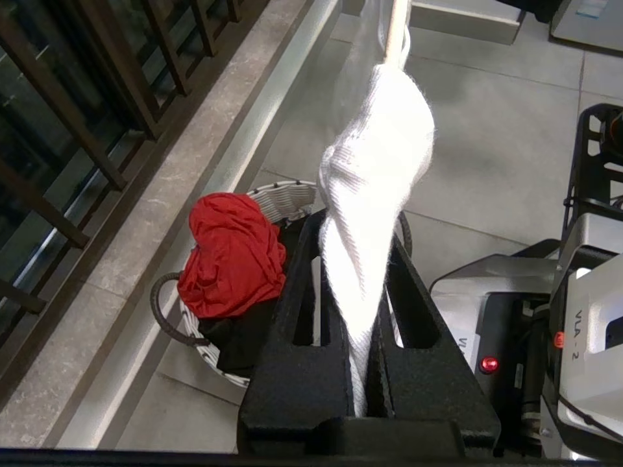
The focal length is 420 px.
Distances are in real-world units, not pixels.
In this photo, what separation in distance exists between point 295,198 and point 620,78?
1207 millimetres

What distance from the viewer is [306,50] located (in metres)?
1.277

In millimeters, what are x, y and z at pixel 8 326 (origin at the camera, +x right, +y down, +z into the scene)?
(-480, 148, 656)

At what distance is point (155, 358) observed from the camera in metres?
0.908

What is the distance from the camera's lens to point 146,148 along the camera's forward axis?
32.59 inches

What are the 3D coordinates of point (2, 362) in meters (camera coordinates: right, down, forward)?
(-0.481, 0.201, 0.643)

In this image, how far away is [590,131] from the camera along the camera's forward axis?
64.9 cm

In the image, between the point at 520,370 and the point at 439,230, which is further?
the point at 439,230

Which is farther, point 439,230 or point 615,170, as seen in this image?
point 439,230

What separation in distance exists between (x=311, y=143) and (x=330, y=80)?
0.856 ft

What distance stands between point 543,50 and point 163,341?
145.6 cm

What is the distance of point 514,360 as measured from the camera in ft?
2.170

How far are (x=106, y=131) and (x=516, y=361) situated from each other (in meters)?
0.810

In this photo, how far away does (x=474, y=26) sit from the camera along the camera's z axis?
4.563ft

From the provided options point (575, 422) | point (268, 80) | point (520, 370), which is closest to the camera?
point (575, 422)

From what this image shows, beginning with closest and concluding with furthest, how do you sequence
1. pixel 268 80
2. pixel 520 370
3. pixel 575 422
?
pixel 575 422
pixel 520 370
pixel 268 80

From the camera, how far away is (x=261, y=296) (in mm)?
654

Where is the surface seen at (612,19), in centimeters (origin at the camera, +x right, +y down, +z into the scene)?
(90.4, -64.2, 126.2)

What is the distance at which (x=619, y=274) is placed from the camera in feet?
1.491

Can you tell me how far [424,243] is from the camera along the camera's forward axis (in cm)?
106.9

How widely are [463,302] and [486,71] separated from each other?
3.123 feet

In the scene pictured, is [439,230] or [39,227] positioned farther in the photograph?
[439,230]

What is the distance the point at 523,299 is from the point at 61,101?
0.796 m
